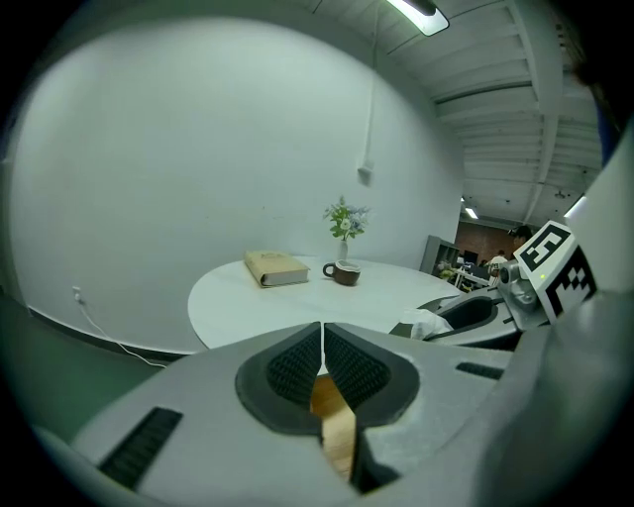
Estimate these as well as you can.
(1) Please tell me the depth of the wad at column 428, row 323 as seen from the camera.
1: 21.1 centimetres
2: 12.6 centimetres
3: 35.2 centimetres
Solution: 2
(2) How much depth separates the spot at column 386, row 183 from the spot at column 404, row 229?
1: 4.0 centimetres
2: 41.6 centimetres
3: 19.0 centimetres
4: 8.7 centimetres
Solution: 3
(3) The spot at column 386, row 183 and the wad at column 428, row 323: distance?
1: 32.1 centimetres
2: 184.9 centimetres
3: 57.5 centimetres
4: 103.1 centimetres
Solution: 4
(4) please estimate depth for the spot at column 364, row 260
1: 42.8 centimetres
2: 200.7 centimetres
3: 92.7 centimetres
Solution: 3
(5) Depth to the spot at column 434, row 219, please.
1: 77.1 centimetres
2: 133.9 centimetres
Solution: 2
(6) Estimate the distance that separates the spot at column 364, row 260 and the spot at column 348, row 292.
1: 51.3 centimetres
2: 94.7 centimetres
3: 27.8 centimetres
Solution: 1
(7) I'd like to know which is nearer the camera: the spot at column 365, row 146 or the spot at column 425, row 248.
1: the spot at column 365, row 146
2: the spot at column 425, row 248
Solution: 1
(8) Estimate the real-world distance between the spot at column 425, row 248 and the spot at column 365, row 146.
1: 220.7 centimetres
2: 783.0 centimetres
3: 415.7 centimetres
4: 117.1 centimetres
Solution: 4
